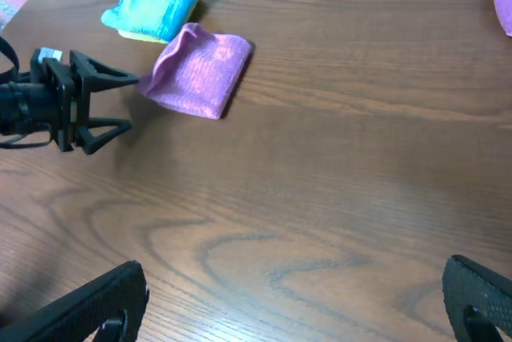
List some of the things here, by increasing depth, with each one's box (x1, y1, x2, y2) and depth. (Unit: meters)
1. purple cloth: [137, 23, 252, 120], 0.464 m
2. light blue cloth: [101, 0, 197, 42], 0.530 m

